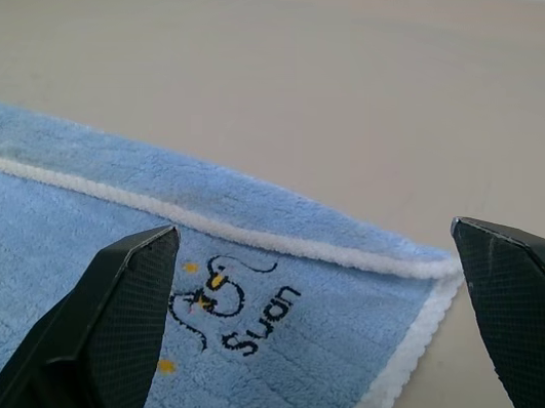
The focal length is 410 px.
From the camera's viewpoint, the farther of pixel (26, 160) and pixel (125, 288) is pixel (26, 160).
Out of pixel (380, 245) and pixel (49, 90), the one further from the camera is pixel (49, 90).
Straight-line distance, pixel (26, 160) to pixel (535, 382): 25 centimetres.
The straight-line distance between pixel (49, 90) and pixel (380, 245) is 29 centimetres.
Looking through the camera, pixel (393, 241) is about 18 centimetres away.
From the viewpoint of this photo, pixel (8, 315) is 16 centimetres away.
